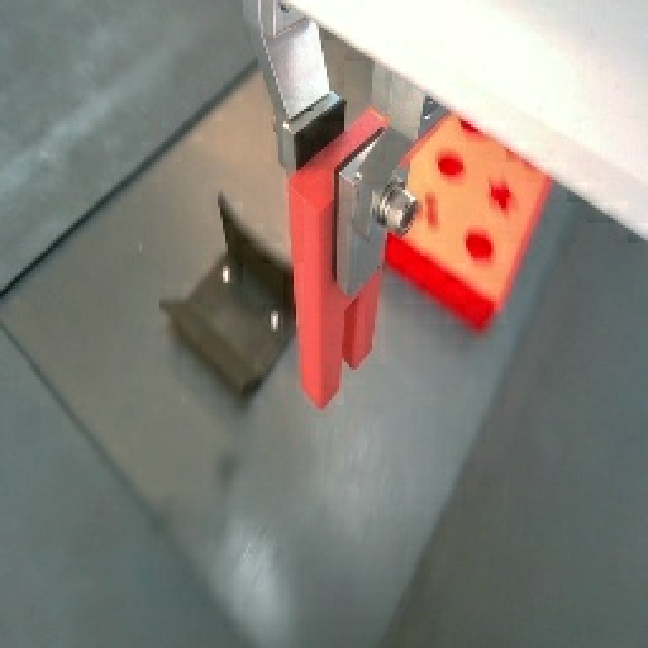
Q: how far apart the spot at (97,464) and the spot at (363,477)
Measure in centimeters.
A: 25.9
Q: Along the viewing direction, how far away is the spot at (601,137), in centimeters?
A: 5.9
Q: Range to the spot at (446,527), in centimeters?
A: 36.6
